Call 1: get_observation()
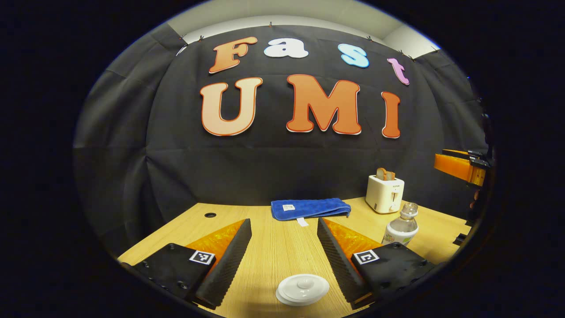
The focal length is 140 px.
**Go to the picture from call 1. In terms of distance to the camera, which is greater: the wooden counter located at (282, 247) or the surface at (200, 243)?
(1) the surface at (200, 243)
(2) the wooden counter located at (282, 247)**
(2)

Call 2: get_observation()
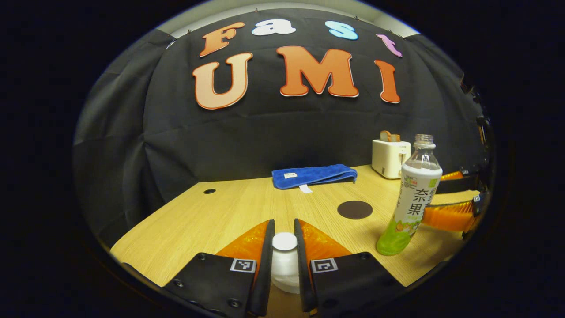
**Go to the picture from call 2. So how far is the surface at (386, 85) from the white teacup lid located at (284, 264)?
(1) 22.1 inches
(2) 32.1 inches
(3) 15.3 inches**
(2)

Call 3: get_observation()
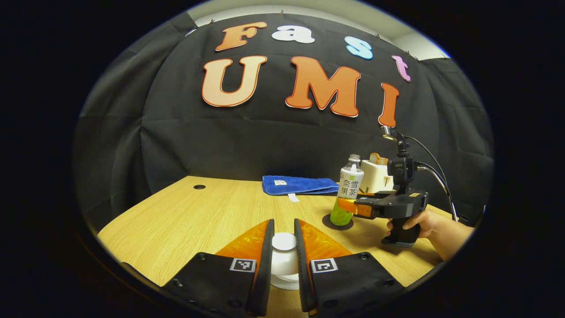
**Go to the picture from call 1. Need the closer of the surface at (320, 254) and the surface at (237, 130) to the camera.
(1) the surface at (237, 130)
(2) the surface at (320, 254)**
(2)

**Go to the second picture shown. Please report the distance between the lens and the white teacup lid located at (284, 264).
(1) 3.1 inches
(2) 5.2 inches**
(1)

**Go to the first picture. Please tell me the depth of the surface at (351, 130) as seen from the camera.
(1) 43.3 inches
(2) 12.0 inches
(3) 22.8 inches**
(3)

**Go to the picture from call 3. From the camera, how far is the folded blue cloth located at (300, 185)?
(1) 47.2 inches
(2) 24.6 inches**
(2)

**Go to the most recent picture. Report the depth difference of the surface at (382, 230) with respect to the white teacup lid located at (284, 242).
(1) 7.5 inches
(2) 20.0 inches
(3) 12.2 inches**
(1)

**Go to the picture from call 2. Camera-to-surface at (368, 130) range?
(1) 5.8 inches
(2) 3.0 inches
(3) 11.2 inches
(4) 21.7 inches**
(4)

